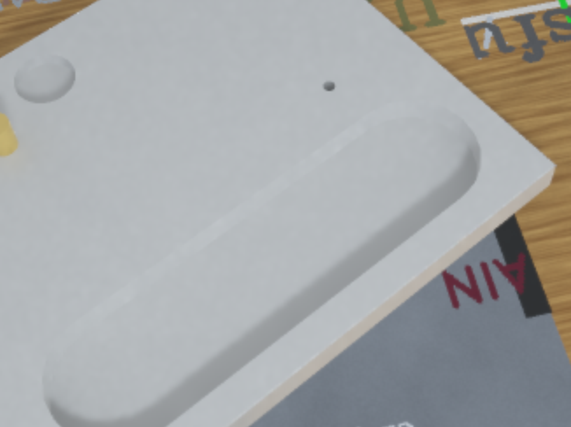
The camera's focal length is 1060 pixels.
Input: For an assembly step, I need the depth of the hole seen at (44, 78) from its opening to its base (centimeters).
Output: 0.5 cm.
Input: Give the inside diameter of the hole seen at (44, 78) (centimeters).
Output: 2.0 cm.
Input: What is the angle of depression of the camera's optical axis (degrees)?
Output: 60 deg.
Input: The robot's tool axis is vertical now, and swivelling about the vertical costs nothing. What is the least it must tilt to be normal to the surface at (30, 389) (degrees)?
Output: 0 deg.
